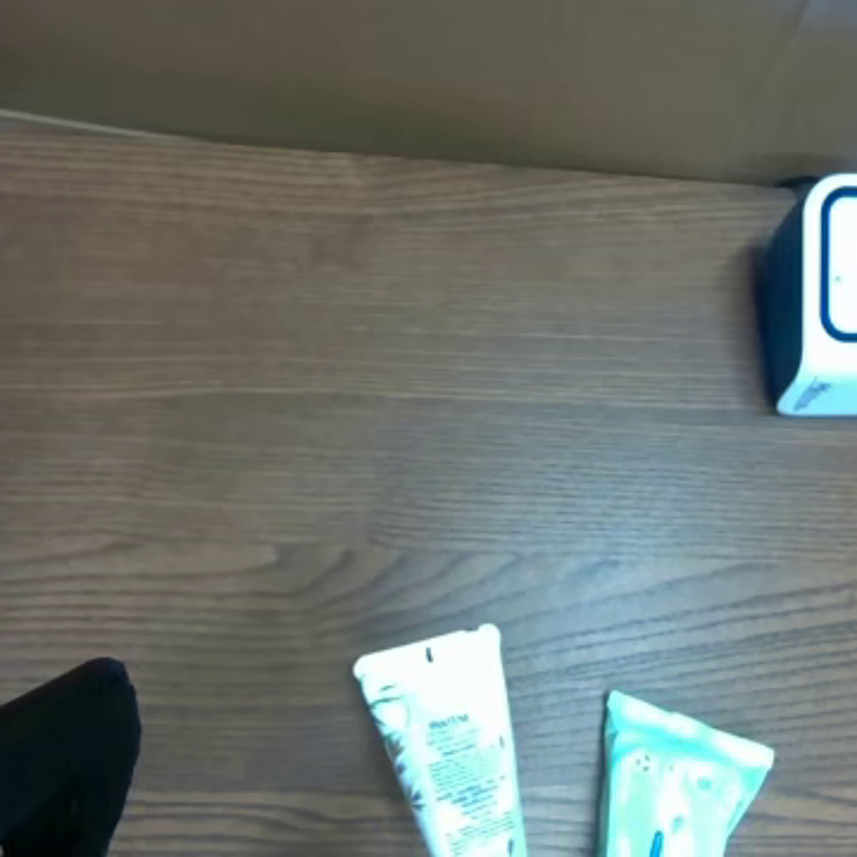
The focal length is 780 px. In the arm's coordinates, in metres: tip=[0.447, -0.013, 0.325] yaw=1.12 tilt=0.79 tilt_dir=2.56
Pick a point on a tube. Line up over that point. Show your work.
Tube: pixel (434, 682)
Where the gripper would land: (446, 694)
Offset right in the image ~ -0.005 m
Offset up in the image ~ 0.006 m
Image right, in the arm's axes = (cos(yaw), sin(yaw)) = (cos(1.12), sin(1.12)) = (0.436, 0.900)
Image up, in the arm's axes = (-sin(yaw), cos(yaw)) = (-0.900, 0.436)
Move = offset right * image right + offset up * image up = -0.005 * (0.436, 0.900) + 0.006 * (-0.900, 0.436) = (-0.008, -0.002) m
Goal = tip + move = (0.447, -0.013) + (-0.008, -0.002) = (0.439, -0.015) m
Length of the move = sqrt((-0.008)**2 + (-0.002)**2) = 0.008 m
Lined up before moving (within 0.02 m)? 0.008 < 0.02, so yes
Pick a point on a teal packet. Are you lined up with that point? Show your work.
Teal packet: pixel (686, 772)
Where the gripper would land: (446, 694)
Offset right in the image ~ 0.122 m
Offset up in the image ~ -0.036 m
Image right, in the arm's axes = (cos(yaw), sin(yaw)) = (cos(1.12), sin(1.12)) = (0.436, 0.900)
Image up, in the arm's axes = (-sin(yaw), cos(yaw)) = (-0.900, 0.436)
Move = offset right * image right + offset up * image up = 0.122 * (0.436, 0.900) + (-0.036) * (-0.900, 0.436) = (0.086, 0.094) m
Goal = tip + move = (0.447, -0.013) + (0.086, 0.094) = (0.533, 0.081) m
Length of the move = sqrt(0.086**2 + 0.094**2) = 0.127 m
Lined up (within 0.02 m)? 0.127 >= 0.02, so no
